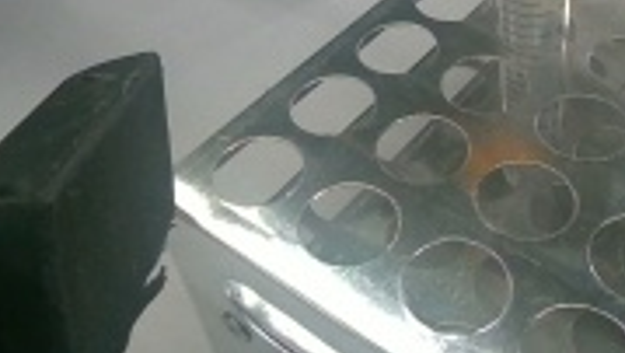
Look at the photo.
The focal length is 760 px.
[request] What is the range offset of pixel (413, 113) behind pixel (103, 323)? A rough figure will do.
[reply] Roughly 79 mm.
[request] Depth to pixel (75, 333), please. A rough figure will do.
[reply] Close to 76 mm.
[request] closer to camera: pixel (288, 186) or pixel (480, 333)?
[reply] Pixel (480, 333) is in front.
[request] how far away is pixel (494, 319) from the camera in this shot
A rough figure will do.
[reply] Somewhere near 128 mm.
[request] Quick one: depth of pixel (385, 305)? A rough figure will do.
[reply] Looks like 133 mm.
